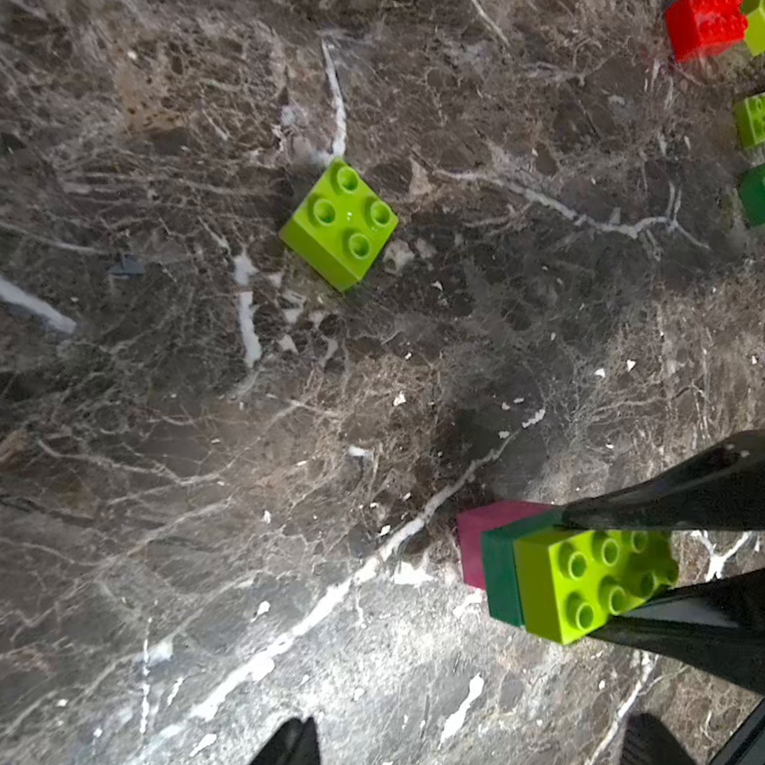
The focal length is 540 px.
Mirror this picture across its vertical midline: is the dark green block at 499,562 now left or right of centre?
Left.

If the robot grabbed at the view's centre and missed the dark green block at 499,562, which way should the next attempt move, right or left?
Right.

